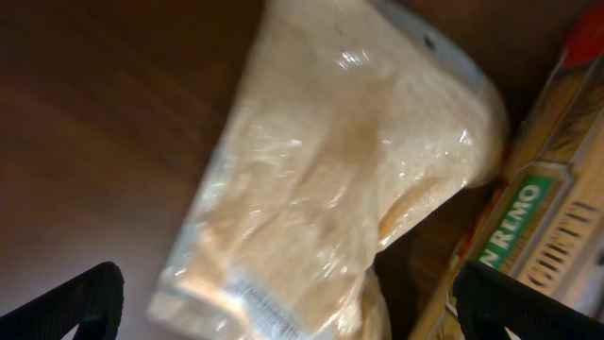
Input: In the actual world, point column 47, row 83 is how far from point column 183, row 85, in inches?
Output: Approx. 3.6 in.
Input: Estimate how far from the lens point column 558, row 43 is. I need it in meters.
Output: Approx. 0.175 m.
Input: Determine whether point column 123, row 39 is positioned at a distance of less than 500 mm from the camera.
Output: Yes.
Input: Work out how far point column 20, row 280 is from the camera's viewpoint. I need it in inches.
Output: Approx. 8.0 in.
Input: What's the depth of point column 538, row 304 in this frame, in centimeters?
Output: Approx. 6.5 cm.
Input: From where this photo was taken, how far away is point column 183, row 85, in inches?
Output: Approx. 7.6 in.
